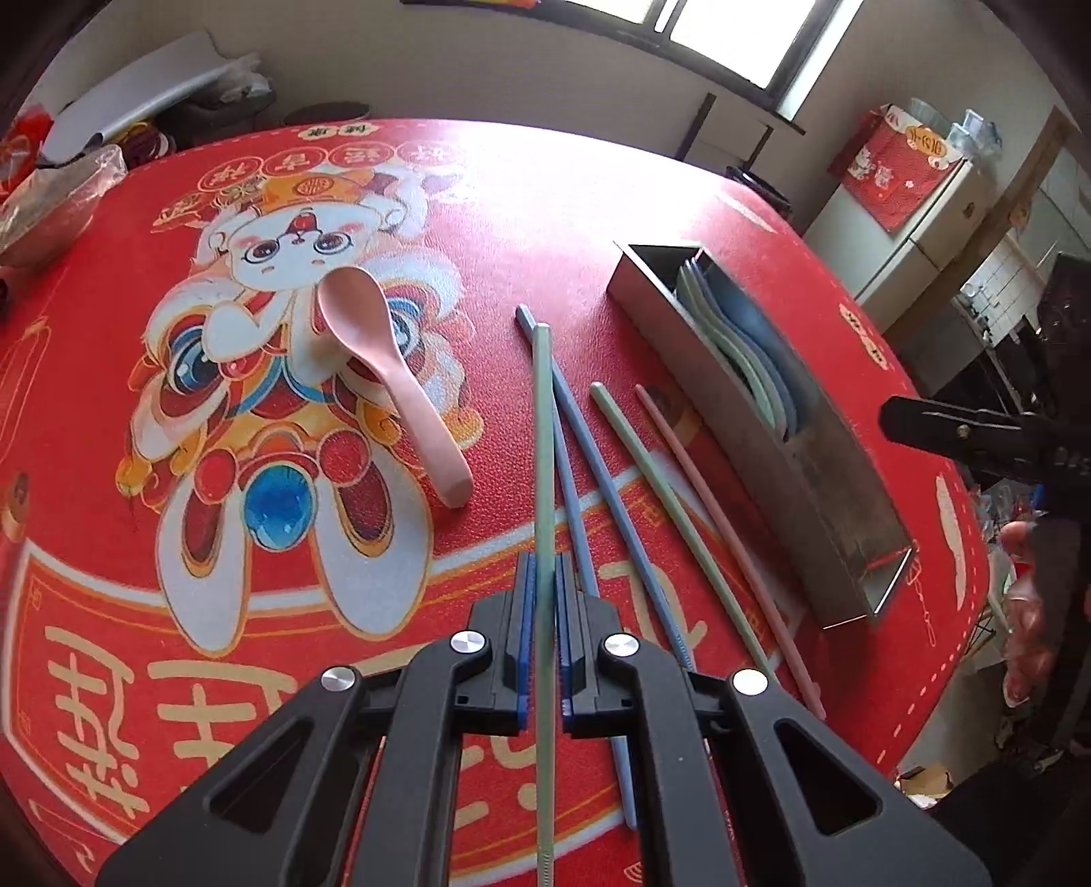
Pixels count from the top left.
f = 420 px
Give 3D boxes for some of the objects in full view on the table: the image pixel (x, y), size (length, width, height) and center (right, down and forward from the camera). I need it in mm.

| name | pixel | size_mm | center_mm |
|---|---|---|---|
| pink spoon | [354, 307] | [146, 31, 20] | [-73, -34, 188] |

